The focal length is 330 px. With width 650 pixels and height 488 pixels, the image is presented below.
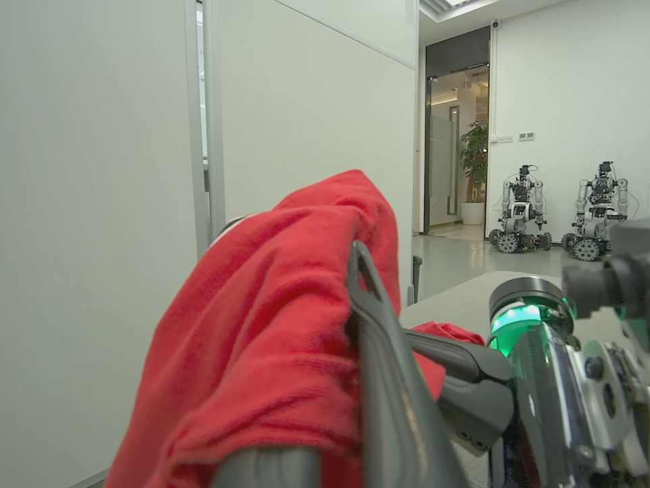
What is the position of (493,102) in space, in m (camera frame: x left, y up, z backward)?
(-2.023, 1.691, -3.847)

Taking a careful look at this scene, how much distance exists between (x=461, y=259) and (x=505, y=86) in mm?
2171

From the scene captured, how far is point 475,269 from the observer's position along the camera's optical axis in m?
2.98

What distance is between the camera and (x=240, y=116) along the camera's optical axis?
0.88m

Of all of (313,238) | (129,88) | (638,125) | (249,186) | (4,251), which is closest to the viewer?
(313,238)

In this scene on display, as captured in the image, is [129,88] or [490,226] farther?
[490,226]

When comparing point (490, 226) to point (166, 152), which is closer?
point (166, 152)

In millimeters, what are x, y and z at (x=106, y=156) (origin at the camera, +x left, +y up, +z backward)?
(447, 180, -669)

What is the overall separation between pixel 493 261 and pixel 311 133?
2.80m

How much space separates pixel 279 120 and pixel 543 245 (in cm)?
356.4

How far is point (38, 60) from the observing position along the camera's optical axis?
0.57 m

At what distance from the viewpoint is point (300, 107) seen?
1019mm

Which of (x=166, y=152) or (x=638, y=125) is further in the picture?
(x=638, y=125)

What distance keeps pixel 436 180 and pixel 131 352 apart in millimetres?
4549

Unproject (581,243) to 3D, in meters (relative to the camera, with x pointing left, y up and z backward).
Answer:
(-2.448, 0.002, -3.074)

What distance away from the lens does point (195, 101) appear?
78.9cm

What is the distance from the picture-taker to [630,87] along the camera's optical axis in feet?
9.60

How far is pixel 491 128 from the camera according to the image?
3.92 metres

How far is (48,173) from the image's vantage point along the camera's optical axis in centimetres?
60.2

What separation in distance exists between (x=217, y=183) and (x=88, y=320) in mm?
415

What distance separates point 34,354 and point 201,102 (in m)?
0.64

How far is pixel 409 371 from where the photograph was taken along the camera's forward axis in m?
0.06

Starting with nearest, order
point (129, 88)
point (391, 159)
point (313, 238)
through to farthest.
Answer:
1. point (313, 238)
2. point (129, 88)
3. point (391, 159)
